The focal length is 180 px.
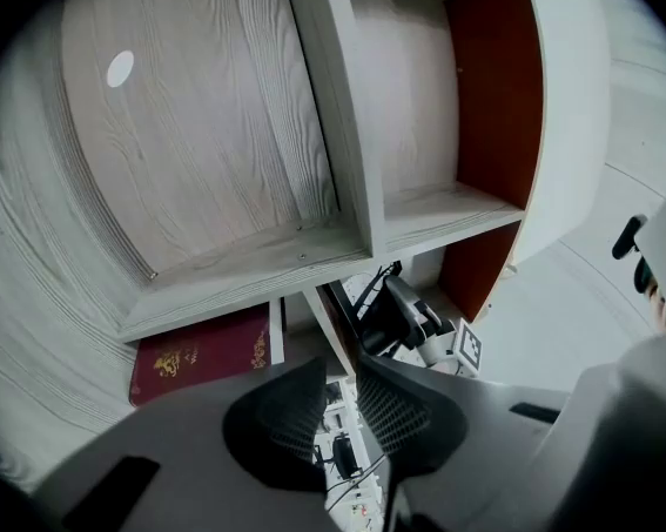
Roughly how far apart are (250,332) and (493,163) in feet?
1.196

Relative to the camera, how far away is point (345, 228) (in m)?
0.195

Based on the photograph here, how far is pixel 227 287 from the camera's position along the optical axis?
160mm

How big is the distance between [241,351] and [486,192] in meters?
0.370

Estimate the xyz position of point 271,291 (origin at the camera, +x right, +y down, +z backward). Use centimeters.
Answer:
(-5.1, 2.2, -14.4)

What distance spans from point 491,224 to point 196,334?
34.9 centimetres

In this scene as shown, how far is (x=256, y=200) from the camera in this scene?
8.28 inches

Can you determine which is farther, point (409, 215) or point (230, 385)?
point (409, 215)

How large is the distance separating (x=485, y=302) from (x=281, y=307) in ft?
1.109

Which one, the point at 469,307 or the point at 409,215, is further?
the point at 469,307

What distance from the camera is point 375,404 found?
0.270ft

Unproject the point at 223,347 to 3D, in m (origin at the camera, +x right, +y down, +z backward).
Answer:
(-0.106, 0.078, -0.149)

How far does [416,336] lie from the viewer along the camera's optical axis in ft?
0.678

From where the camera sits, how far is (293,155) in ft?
0.610

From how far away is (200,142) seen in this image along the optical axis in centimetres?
15.2

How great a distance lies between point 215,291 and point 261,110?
0.196 meters

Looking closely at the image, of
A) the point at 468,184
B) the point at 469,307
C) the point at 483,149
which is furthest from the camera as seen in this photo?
the point at 469,307

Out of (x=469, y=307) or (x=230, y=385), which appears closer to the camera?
(x=230, y=385)

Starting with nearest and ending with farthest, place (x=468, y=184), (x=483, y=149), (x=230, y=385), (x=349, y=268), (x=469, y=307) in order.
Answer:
1. (x=230, y=385)
2. (x=349, y=268)
3. (x=483, y=149)
4. (x=468, y=184)
5. (x=469, y=307)

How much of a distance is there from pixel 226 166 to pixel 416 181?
0.262m

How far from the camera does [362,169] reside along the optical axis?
99mm

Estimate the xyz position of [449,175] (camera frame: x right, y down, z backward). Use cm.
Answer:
(18.9, -15.0, -23.8)

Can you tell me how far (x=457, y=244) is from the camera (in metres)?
0.296
